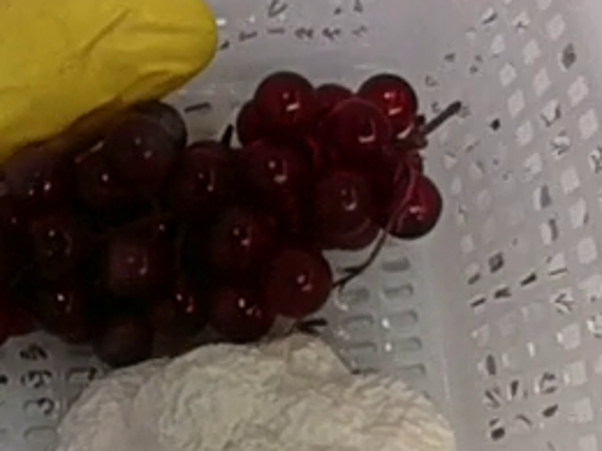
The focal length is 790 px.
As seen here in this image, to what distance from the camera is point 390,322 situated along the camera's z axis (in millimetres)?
274

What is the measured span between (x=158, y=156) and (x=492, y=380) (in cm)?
12.6

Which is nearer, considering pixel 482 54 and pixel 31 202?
pixel 31 202

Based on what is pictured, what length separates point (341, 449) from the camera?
7.49 inches

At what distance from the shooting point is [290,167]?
0.23m

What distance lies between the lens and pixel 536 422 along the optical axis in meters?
0.22

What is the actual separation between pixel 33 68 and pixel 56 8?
0.063 feet

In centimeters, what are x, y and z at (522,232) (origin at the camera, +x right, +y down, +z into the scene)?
(6.7, 0.2, 23.4)

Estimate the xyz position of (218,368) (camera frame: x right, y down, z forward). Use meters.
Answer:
(-0.021, 0.037, 0.198)

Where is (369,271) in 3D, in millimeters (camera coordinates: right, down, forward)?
(24, 16, 279)

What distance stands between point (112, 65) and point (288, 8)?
0.254ft

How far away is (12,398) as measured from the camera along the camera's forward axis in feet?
0.83

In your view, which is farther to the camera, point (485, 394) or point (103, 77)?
point (485, 394)

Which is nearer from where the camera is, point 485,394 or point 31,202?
point 31,202

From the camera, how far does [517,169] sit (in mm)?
235

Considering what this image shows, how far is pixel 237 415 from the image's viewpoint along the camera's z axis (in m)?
0.19

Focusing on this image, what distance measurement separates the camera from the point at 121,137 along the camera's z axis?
0.21 metres

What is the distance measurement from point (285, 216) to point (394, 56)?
0.11 metres

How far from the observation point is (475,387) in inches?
9.94

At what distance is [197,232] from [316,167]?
3.9 cm

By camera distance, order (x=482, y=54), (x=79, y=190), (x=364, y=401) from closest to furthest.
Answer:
(x=364, y=401)
(x=79, y=190)
(x=482, y=54)

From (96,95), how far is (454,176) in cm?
12.4

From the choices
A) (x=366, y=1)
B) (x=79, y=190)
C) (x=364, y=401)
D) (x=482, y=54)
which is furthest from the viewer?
(x=366, y=1)
